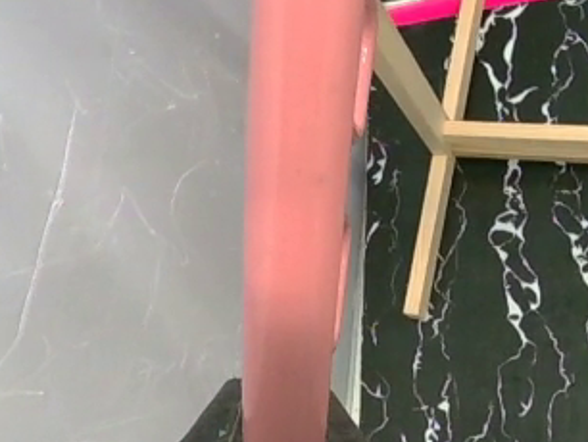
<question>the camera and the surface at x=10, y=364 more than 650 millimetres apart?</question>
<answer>nope</answer>
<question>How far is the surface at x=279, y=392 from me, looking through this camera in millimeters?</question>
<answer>101 millimetres</answer>
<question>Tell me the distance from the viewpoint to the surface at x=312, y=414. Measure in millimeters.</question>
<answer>103 millimetres</answer>
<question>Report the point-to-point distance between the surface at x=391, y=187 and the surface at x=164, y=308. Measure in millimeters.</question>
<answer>279 millimetres</answer>
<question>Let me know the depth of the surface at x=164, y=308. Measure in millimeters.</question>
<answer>393 millimetres</answer>
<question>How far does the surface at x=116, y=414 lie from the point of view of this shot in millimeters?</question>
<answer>355 millimetres</answer>
